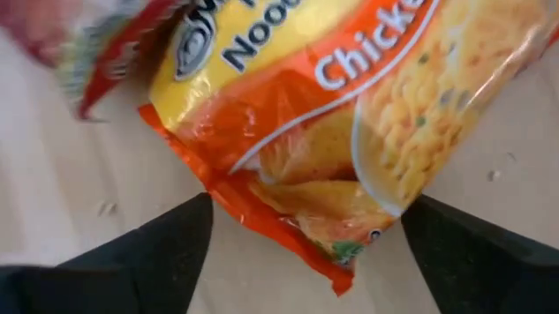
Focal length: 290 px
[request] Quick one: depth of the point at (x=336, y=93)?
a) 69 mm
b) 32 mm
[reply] a
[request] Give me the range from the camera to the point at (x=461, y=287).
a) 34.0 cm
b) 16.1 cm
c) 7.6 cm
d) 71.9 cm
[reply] c
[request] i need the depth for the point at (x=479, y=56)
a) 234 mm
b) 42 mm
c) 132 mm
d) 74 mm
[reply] d
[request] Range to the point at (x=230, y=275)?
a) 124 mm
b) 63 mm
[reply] a
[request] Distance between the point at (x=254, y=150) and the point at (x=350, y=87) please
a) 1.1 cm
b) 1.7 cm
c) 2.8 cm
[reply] c
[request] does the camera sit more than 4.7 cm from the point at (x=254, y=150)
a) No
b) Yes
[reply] b
